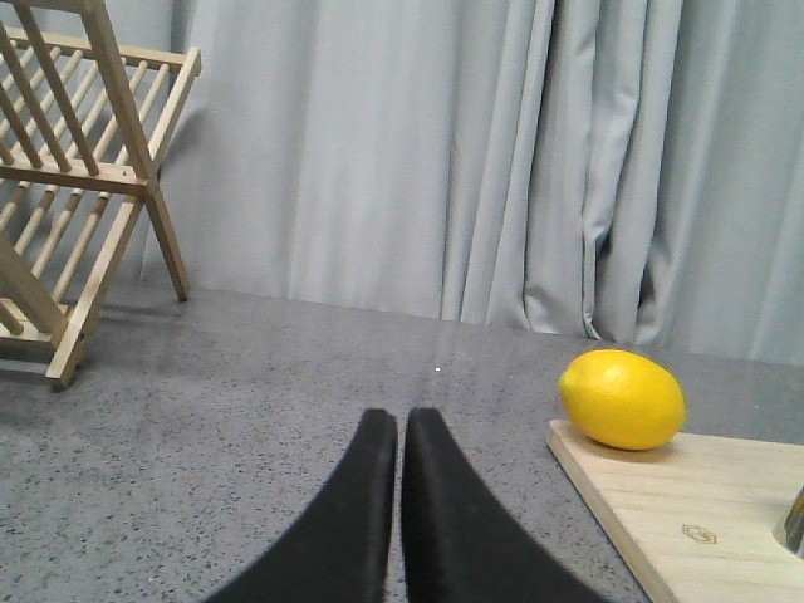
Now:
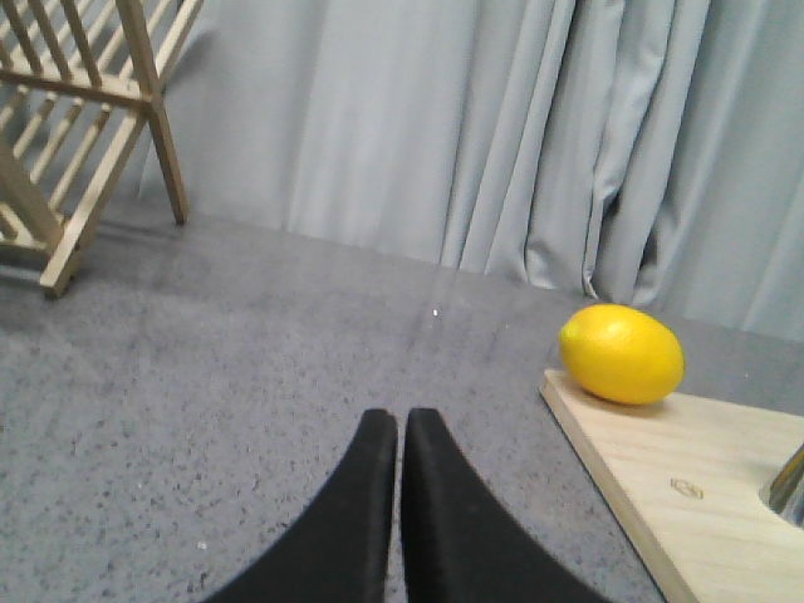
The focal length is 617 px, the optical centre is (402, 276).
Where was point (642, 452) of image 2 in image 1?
[653, 500]
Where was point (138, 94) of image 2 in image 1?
[134, 179]
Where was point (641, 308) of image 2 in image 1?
[643, 347]
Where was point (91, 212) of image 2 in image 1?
[93, 300]
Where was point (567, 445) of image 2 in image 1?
[578, 497]
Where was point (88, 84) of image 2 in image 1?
[86, 174]
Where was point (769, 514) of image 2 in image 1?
[786, 554]
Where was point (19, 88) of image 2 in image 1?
[20, 183]
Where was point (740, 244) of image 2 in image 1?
[736, 273]
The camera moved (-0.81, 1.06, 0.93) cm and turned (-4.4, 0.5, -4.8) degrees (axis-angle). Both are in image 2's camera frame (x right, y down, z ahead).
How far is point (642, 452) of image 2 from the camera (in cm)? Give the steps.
Match in image 1: (653, 500)
Lens distortion: small
Without the rotation = (653, 500) rotated by (4.4, -0.5, 4.8) degrees = (623, 466)
Shift in x = 623 - 642 = -19 px
Pixels from centre = 623 - 402 = 221 px
Depth = (focal length × move right - pixels from centre × move ahead) / shift = (617 × (-0.81) - 221 × 0.93) / (-19) = (-499.77 - 205.53) / (-19) = -705.3 / (-19) = 37.1 cm
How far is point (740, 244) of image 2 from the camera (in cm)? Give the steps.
Match in image 1: (736, 273)
Lens distortion: small
Without the rotation = (736, 273) rotated by (4.4, -0.5, 4.8) degrees = (731, 253)
Shift in x = 731 - 740 = -9 px, too small to triangulate
Depth ≈ 79.9 cm
